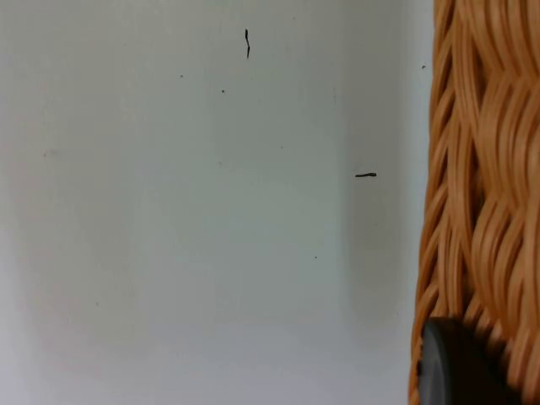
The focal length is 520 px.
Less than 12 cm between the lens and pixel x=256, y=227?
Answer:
no
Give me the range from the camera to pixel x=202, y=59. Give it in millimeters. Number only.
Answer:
255
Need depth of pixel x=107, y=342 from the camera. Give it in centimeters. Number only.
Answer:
26.2
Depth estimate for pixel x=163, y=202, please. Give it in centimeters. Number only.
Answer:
26.1
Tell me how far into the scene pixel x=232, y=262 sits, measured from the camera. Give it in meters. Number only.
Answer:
0.279
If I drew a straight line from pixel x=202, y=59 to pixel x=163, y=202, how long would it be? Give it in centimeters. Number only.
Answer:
7.3
